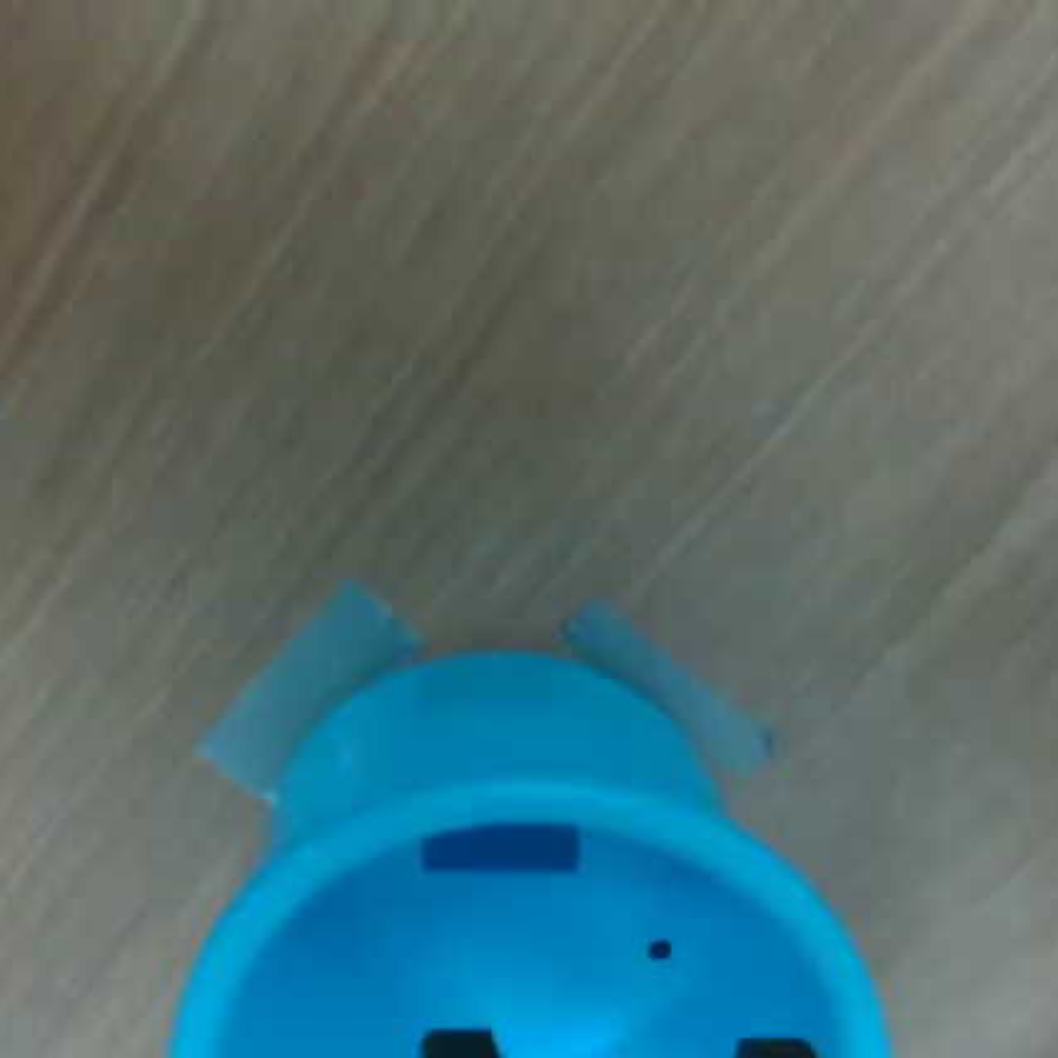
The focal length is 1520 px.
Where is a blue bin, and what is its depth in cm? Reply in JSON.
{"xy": [620, 949], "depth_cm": 28.1}
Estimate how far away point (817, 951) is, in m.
0.20
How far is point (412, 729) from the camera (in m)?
0.23
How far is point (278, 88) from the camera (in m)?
0.24
